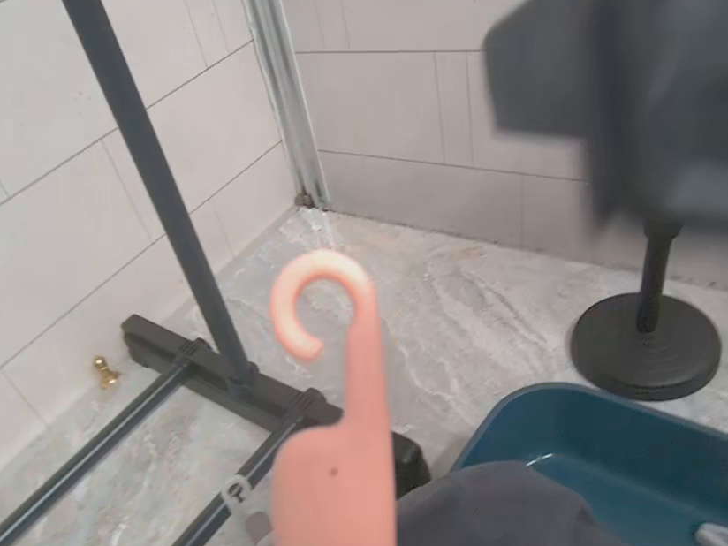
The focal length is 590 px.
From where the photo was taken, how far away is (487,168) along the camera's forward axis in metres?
0.694

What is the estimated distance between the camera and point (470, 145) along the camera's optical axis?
69.1cm

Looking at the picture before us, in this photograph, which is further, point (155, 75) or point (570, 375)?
point (155, 75)

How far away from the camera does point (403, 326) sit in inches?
23.16

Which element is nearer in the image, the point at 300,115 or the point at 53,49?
the point at 53,49

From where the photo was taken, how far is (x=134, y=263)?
663 mm

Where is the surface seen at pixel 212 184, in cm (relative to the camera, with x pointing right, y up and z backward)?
(-18.4, 9.4, -72.8)

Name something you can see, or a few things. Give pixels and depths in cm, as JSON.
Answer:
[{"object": "round-based black stand", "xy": [646, 350], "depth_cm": 48.9}, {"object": "small brass knob", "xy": [102, 367], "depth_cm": 62.7}]

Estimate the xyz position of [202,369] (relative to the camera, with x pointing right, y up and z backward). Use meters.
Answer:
(-0.155, -0.089, -0.556)

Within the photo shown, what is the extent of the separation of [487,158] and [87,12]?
1.443 feet

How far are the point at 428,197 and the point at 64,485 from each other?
1.659ft

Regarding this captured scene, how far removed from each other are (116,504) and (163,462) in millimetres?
50

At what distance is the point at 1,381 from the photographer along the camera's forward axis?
0.563 m

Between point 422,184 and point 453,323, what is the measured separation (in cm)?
23.2

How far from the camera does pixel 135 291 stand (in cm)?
66.8

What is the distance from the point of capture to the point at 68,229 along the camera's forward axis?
23.47 inches

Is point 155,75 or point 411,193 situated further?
point 411,193

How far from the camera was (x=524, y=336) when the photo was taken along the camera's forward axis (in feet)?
1.784
